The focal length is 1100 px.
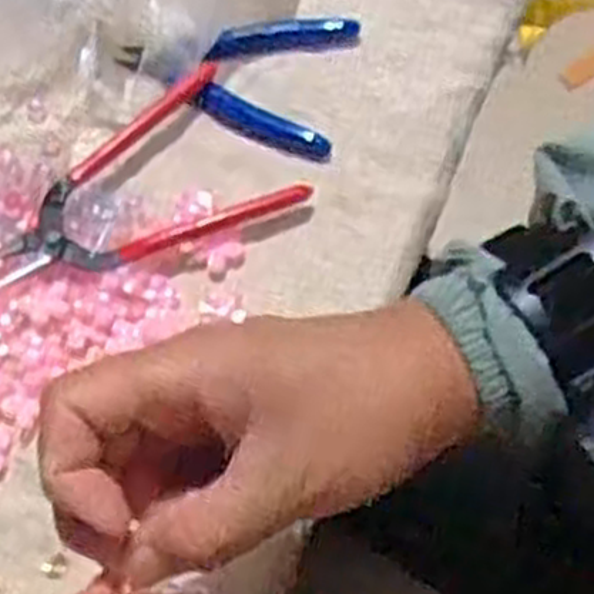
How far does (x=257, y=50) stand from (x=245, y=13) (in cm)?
2.2

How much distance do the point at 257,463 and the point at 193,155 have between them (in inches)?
9.01

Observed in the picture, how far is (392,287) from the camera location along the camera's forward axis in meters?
0.512

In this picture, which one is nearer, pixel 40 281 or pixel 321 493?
pixel 321 493

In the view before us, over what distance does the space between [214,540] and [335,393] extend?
0.182 ft

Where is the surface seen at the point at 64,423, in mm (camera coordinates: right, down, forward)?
(-69, 37, 329)

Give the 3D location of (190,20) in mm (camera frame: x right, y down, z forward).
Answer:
(-53, -138, 542)

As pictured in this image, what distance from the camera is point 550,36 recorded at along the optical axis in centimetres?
117.1

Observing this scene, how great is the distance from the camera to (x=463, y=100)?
54.5cm

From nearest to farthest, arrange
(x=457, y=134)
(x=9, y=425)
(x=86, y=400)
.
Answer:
1. (x=86, y=400)
2. (x=9, y=425)
3. (x=457, y=134)

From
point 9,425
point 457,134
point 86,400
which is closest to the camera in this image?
point 86,400

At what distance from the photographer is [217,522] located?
1.085 ft

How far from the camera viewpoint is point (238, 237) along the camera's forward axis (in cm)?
51.2

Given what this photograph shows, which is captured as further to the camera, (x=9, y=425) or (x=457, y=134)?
(x=457, y=134)

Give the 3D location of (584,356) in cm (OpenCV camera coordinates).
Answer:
(8.9, 1.8, 34.7)

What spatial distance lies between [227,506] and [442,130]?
266 millimetres

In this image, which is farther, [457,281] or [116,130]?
[116,130]

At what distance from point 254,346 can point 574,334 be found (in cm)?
10.0

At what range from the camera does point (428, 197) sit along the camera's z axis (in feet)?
1.709

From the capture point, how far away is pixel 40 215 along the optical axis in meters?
0.502

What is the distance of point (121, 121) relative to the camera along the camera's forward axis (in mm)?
547

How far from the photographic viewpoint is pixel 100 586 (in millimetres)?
349

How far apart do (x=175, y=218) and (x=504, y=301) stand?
209mm
